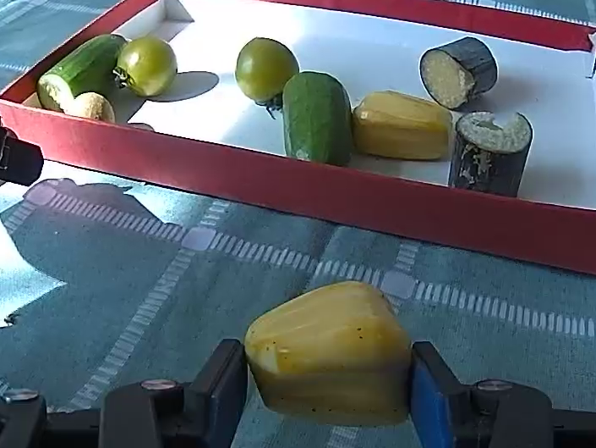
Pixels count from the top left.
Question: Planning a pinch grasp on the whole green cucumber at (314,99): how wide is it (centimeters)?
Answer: 3.1

